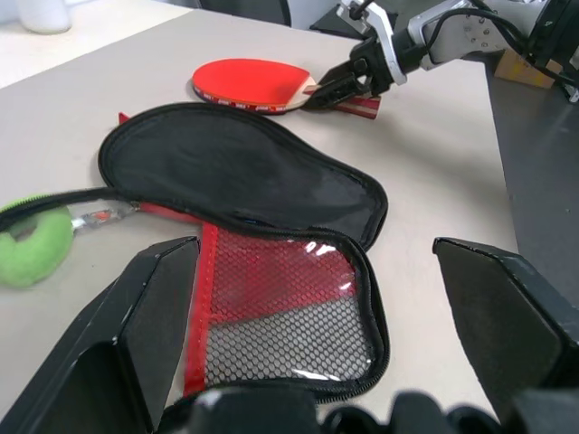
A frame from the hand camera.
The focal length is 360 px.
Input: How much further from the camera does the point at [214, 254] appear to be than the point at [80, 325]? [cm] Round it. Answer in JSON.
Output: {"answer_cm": 20}
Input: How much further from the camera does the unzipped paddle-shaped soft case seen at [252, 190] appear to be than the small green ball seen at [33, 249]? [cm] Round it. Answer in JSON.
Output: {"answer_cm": 9}
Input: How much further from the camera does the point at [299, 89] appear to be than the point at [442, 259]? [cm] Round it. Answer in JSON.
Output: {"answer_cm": 38}
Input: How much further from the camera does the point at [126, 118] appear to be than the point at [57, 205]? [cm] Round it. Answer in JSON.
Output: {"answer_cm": 13}
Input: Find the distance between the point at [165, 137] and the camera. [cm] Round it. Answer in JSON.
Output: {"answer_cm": 37}
